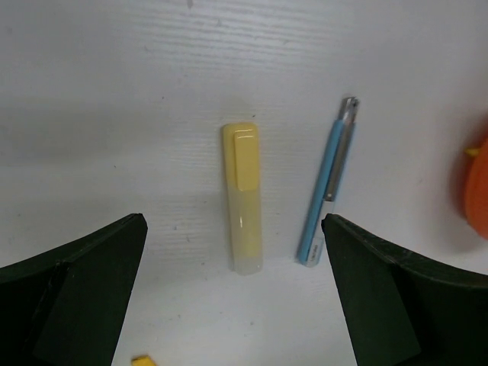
Quick one: lateral offset from the jaws to the yellow marker seen at (x=241, y=139) in cm?
Answer: 0.3 centimetres to the right
Is the yellow marker seen at (x=241, y=139) beyond where the jaws end up after a 10 centimetres advance along their pointing direction? Reply YES or NO.
Answer: NO
